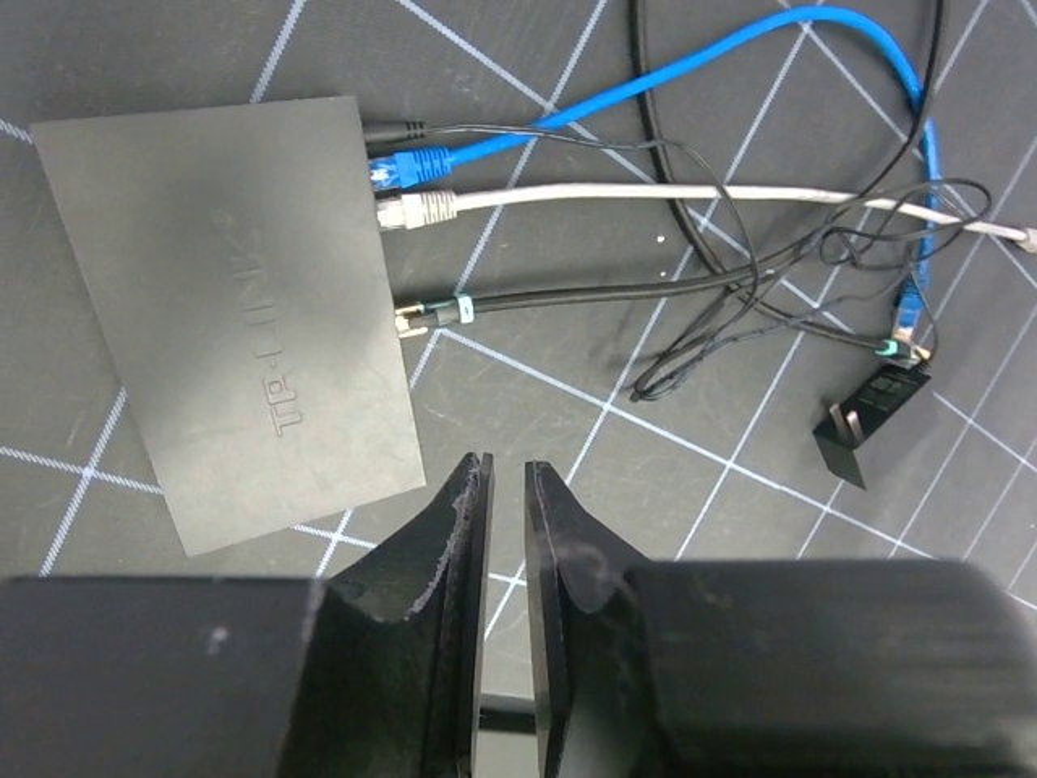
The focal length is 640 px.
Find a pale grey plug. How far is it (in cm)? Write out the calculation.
Location: (410, 209)
Endpoints: (377, 213), (455, 208)
Size in the image = sqrt((455 - 377)**2 + (213 - 208)**2) = 78 px
Real size ~ 3.1 cm
Depth = focal length * real size / size in the image = 640 * 3.1 / 78 = 25.4 cm
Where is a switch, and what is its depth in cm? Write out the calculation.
Location: (242, 389)
Endpoints: (193, 111), (270, 532)
Size in the image = sqrt((270 - 193)**2 + (532 - 111)**2) = 428 px
Real size ~ 15.6 cm
Depth = focal length * real size / size in the image = 640 * 15.6 / 428 = 23.3 cm
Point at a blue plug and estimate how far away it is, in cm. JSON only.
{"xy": [413, 164], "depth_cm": 24.5}
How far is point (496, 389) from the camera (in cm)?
30.9
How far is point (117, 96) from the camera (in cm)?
21.4
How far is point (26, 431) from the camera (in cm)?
23.3
